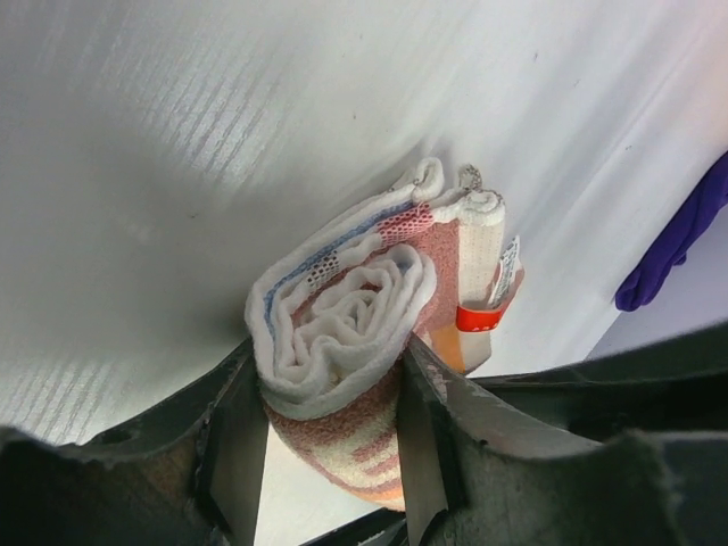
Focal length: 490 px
- How far apart are the point at (460, 77) and the point at (357, 462) in real space, point to point?
- It comes to 11.4 cm.
- Which of the point at (499, 108) or the point at (188, 243) is the shorter distance from the camera?
- The nearer one is the point at (188, 243).
- The point at (323, 38) is how far from the point at (499, 108)?
- Roughly 8.7 cm in a straight line.
- What is the direct line distance between the point at (188, 243) and the point at (80, 460)?
- Close to 7.3 cm.
